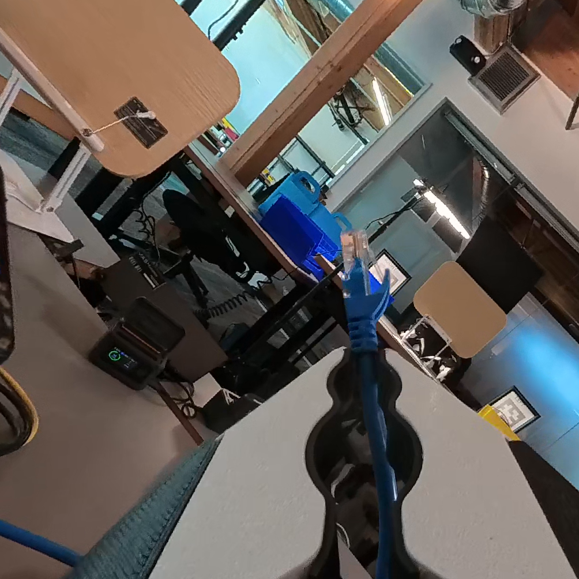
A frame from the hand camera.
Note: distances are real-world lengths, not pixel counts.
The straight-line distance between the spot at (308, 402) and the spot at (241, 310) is 379 cm.
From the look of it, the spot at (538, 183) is 380 cm from the camera.
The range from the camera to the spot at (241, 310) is 387 cm.
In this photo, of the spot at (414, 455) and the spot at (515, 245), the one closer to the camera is the spot at (414, 455).
